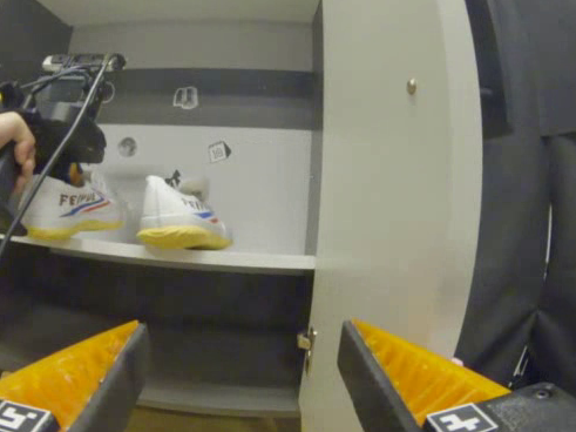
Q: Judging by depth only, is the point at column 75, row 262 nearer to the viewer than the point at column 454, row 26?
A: no
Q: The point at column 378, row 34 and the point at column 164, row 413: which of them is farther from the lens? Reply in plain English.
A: The point at column 164, row 413 is the farther one.
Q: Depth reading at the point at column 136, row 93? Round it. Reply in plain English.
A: The camera is 63 cm from the point at column 136, row 93.
